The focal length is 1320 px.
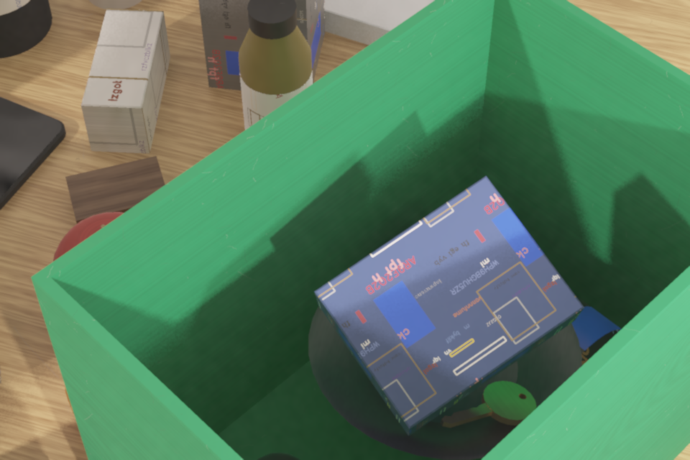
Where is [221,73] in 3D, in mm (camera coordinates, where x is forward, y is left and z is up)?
(935, 88, 110)

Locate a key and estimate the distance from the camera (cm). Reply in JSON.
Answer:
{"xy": [497, 405], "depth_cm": 64.9}

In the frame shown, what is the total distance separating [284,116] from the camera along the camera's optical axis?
0.626 m

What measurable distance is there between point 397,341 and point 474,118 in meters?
0.201

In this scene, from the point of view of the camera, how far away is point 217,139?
91.7cm

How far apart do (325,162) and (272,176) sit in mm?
40

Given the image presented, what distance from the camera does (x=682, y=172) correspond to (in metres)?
0.676

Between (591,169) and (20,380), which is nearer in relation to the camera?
(591,169)

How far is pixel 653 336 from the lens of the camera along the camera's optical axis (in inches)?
22.29

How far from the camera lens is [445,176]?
0.789 m

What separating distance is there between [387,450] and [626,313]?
16.3cm

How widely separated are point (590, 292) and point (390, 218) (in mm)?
133

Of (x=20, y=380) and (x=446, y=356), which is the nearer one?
(x=446, y=356)

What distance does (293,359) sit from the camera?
2.562 ft

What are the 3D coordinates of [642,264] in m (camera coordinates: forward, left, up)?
(0.744, -0.167, -0.019)

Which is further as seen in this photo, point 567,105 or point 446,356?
point 567,105

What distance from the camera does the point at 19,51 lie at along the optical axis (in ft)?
3.182

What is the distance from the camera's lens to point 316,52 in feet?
3.115
